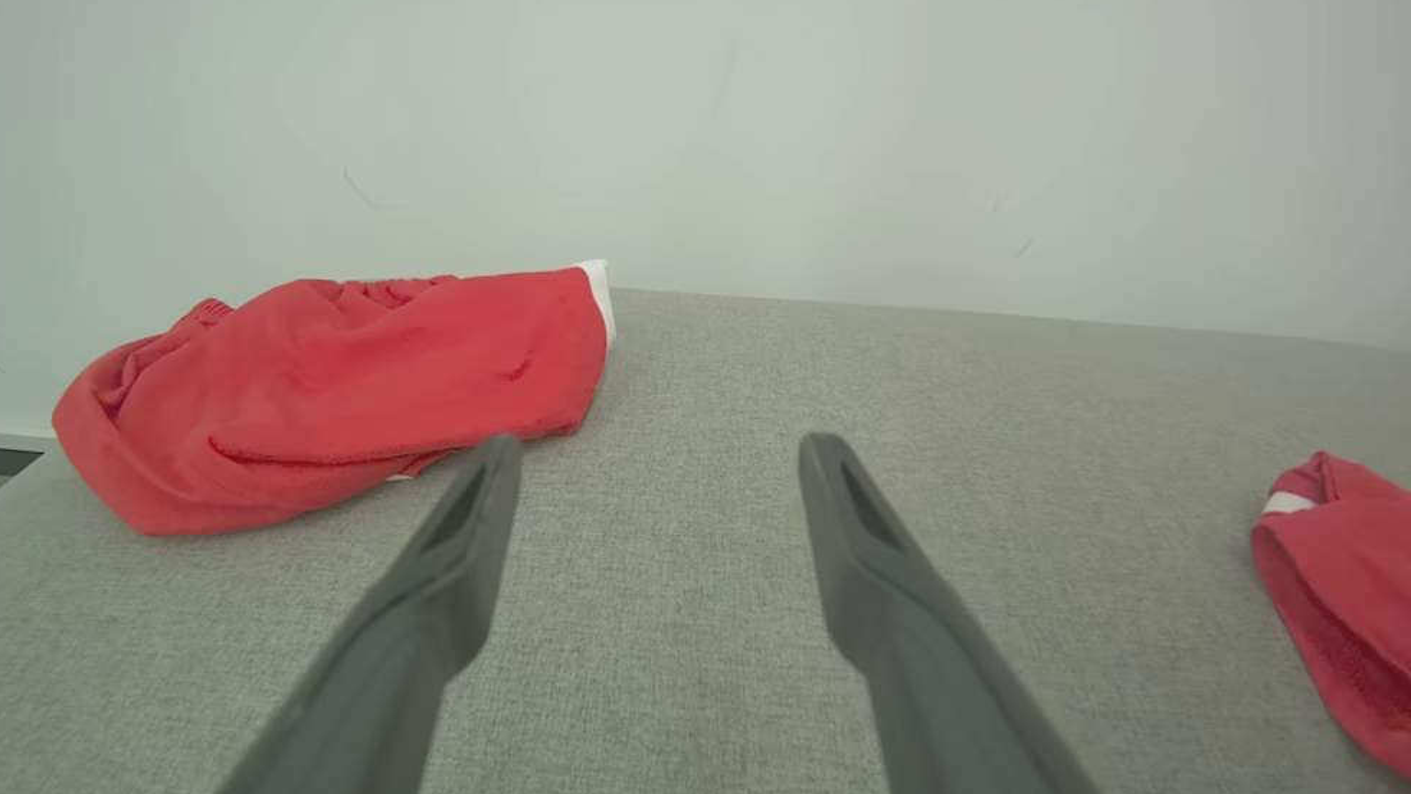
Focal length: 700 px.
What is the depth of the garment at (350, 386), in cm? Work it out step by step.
Real size ≈ 22.3 cm
Opposite edges: (64, 449), (610, 331)
Apparent size = sqrt((610 - 64)^2 + (449 - 331)^2) = 559 px
Distance = focal length * real size / apparent size = 700 * 22.3 / 559 = 27.9 cm
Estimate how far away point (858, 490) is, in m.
0.097
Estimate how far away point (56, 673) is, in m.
0.211
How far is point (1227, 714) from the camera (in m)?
0.201
